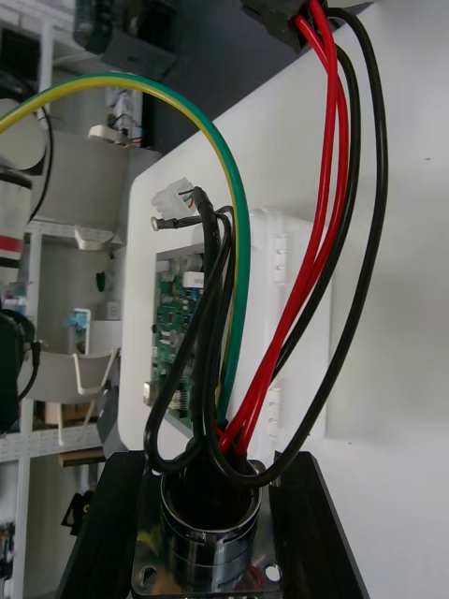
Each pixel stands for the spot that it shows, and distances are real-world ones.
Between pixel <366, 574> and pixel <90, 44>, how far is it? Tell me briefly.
roughly 305.4 centimeters
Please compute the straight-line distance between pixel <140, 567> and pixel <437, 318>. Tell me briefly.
30.6 centimeters
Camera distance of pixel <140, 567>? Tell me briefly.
Somewhere near 7.4 centimeters.
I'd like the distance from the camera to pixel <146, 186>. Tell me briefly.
92.8 centimeters, roughly.
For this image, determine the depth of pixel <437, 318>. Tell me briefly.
Depth: 30.5 centimeters.
